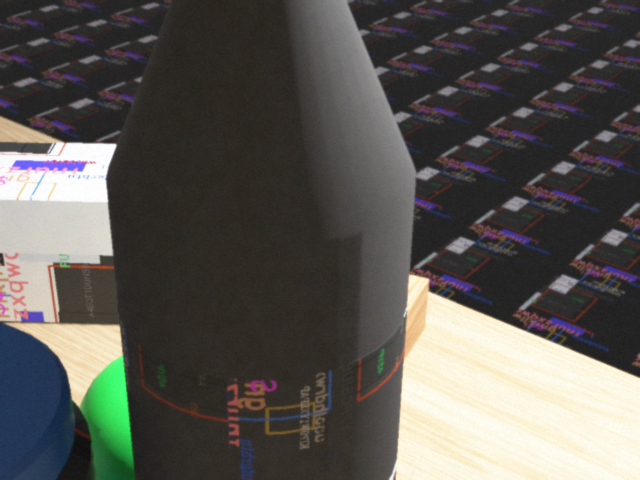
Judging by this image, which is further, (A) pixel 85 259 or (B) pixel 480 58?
(B) pixel 480 58

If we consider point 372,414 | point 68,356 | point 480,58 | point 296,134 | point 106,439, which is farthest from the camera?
point 480,58

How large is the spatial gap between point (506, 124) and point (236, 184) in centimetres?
208.8

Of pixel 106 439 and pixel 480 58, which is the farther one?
pixel 480 58

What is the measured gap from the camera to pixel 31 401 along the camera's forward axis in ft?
0.831

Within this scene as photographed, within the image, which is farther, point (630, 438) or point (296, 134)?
point (630, 438)

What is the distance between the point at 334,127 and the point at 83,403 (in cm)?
20.6

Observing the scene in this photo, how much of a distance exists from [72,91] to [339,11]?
224.5 cm

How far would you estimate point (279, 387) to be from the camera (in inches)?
9.59

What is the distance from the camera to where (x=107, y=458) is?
374 millimetres

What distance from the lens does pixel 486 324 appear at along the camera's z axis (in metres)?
0.527

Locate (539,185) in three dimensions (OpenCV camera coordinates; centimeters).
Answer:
(42.3, -10.5, 200.4)

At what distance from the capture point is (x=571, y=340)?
5.128 feet

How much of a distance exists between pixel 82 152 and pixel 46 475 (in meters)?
0.308

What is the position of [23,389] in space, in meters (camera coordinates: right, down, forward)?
(-0.073, 0.037, 0.257)

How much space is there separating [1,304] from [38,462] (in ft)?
0.962

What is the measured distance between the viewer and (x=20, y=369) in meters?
0.264

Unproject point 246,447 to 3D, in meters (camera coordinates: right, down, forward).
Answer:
(-0.018, 0.050, 0.252)

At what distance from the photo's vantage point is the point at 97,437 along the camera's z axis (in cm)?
37.7

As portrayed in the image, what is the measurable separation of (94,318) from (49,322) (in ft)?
0.078

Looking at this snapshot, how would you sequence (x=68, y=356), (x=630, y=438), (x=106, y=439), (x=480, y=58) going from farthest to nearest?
(x=480, y=58), (x=68, y=356), (x=630, y=438), (x=106, y=439)

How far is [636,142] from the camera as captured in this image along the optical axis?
7.159 feet

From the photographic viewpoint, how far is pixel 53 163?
0.519 meters
